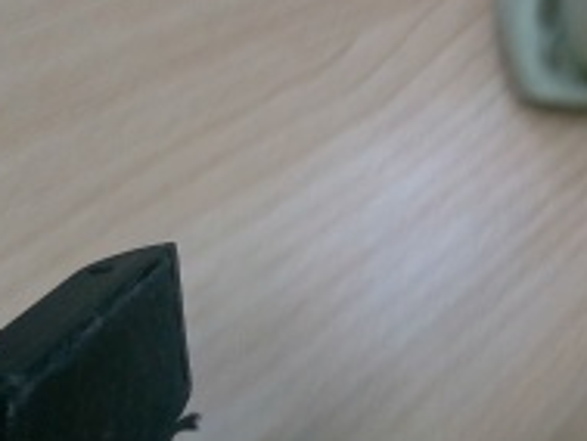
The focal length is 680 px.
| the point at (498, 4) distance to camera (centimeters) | 18.6 |
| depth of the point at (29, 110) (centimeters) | 17.0 |
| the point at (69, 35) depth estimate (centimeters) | 18.4 |
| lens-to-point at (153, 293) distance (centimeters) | 9.0 |
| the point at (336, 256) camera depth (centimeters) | 14.1 |
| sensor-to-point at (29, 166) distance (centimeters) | 16.0 |
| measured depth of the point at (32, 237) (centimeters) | 14.8 |
